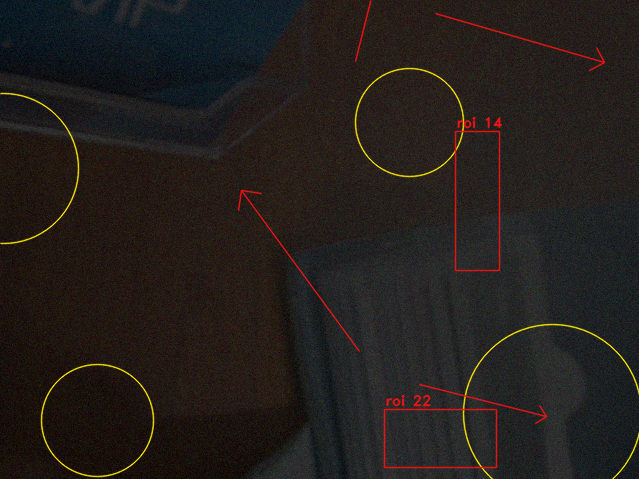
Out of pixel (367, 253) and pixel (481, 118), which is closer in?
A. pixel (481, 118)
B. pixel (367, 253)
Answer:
B
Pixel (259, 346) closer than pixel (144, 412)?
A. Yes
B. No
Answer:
B
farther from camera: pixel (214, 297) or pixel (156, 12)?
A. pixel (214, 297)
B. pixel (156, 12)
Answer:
A
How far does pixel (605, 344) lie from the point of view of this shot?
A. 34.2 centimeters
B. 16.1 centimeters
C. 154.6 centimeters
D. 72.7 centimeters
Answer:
B
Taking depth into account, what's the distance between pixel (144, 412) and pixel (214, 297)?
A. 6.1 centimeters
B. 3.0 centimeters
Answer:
B
